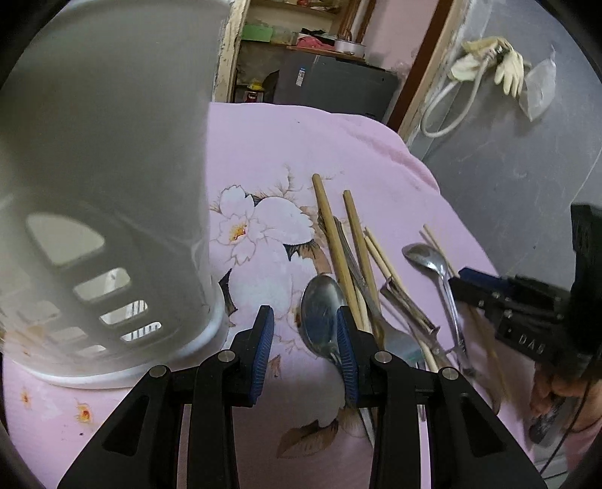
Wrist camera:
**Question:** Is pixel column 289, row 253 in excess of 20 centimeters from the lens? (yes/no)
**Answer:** no

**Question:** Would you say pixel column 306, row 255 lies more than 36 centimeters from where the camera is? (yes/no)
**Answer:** no

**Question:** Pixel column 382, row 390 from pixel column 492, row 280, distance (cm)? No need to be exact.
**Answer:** 17 centimeters

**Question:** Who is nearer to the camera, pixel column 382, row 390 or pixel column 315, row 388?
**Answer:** pixel column 382, row 390

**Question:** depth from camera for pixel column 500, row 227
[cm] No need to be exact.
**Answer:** 55 centimeters

